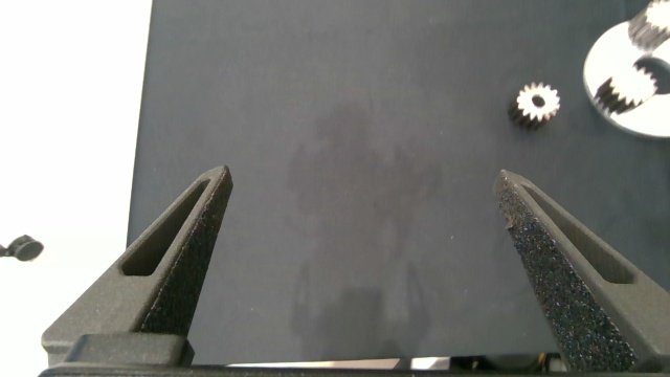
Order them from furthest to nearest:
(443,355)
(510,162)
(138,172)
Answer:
1. (138,172)
2. (510,162)
3. (443,355)

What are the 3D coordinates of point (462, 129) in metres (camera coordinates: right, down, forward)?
(0.142, -0.066, 0.379)

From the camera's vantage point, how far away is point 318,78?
15.99 inches

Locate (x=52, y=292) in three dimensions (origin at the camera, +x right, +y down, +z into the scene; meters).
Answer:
(-0.304, 0.113, 0.363)

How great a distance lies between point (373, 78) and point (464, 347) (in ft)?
1.00

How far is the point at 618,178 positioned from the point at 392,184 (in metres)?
0.24

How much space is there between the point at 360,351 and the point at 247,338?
0.373ft

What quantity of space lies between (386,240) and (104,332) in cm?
31.0

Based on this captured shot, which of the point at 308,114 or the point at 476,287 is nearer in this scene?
the point at 476,287

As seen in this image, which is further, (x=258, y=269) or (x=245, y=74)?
(x=245, y=74)

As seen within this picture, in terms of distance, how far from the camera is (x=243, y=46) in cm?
42.4

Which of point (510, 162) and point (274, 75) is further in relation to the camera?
point (274, 75)

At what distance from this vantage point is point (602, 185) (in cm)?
35.4

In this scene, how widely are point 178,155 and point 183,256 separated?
0.35 metres

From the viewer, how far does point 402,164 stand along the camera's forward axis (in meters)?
0.37

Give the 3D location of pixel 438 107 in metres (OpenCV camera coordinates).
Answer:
(0.118, -0.092, 0.387)

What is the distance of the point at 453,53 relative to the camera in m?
0.40

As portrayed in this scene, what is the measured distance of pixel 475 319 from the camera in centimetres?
33.0

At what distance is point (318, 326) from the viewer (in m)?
0.34

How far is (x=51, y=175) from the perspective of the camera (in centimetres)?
39.7

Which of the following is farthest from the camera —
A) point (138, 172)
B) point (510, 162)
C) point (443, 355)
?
point (138, 172)

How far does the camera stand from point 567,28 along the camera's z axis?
401mm

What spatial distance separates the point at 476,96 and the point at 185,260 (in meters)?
0.38
